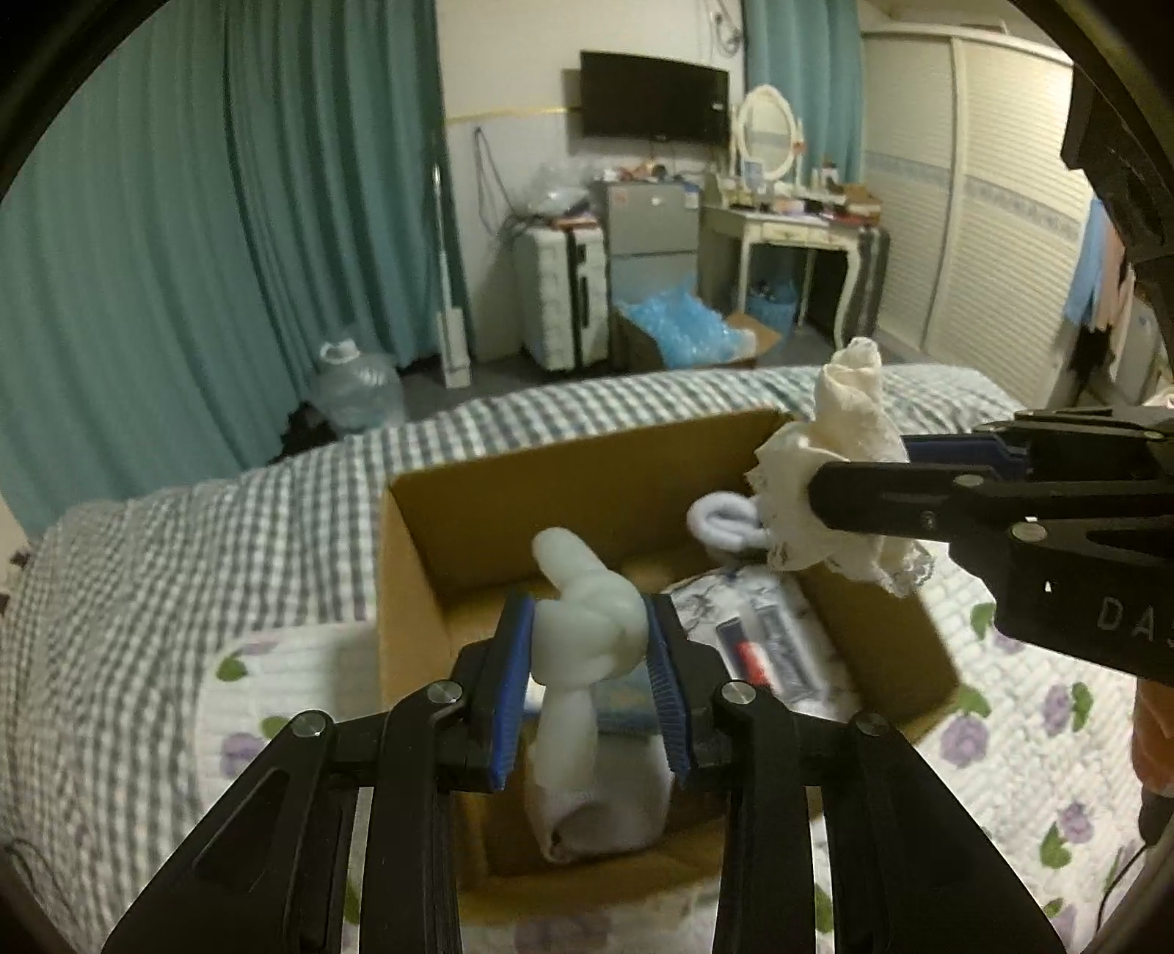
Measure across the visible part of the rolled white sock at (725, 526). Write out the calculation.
Actual size ≈ 3.9 cm
Opposite edges: (712, 492), (738, 558)
Size in pixels = √((738 - 712)² + (558 - 492)²) = 71 px
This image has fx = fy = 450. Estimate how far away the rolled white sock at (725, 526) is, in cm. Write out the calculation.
Distance = focal length · actual size / size in pixels = 450 · 3.9 / 71 = 24.7 cm
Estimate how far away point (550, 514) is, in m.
0.243
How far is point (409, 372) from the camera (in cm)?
201.2
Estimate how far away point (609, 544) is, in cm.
27.7
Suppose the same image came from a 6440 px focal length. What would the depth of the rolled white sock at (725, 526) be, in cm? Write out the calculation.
Distance = focal length · actual size / size in pixels = 6440 · 3.9 / 71 = 353.7 cm
